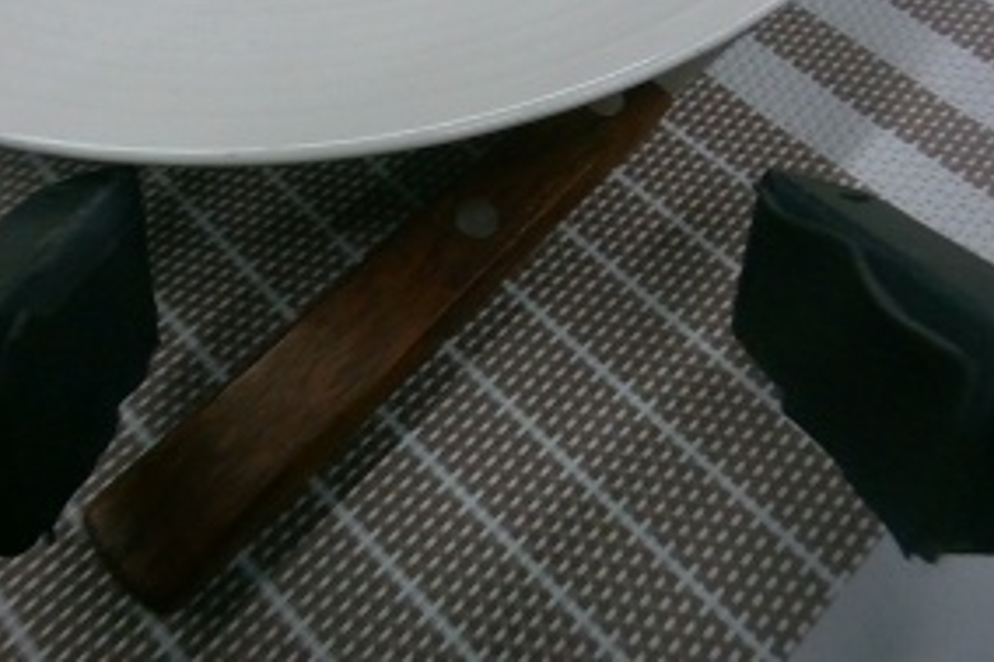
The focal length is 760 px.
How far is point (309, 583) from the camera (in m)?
0.094
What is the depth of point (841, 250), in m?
0.075
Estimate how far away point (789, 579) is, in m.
0.093
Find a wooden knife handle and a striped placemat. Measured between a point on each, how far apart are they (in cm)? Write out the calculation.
Wooden knife handle: at (222, 474), depth ≈ 8.3 cm
Striped placemat: at (579, 506), depth ≈ 9.7 cm
Difference across the image ≈ 4.3 cm
Depth difference = 9.7 - 8.3 = 1.4 cm
Distance = √(difference across the image² + depth difference²) = √(4.3² + 1.4²) = 4.5 cm
